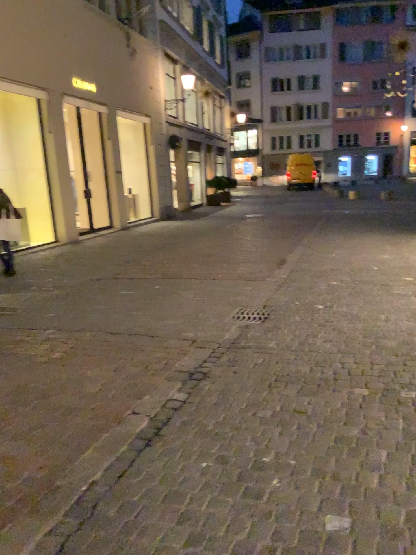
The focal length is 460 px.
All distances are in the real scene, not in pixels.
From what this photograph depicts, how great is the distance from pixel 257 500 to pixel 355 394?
1.12 metres

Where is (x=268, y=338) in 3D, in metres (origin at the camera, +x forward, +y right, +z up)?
(3.90, 0.52, -0.57)

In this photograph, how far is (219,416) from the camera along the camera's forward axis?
2641 mm

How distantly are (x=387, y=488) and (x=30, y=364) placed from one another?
8.85 feet

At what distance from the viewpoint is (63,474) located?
2184 millimetres

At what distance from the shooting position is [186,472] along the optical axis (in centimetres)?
213

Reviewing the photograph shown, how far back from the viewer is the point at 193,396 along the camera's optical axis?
2.92 metres

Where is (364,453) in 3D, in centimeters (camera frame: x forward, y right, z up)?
(216, 74, -86)

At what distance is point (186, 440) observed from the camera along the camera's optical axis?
241 cm

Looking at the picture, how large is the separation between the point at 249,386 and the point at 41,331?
2285 mm

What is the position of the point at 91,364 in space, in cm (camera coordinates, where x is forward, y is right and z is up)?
(351, -89, -71)

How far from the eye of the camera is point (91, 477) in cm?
216

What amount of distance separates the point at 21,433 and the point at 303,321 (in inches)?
103

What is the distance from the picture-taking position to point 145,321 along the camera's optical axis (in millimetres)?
4582

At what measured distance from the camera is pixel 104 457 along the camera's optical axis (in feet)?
7.58

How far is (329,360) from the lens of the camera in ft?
10.9

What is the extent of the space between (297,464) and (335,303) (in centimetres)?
279
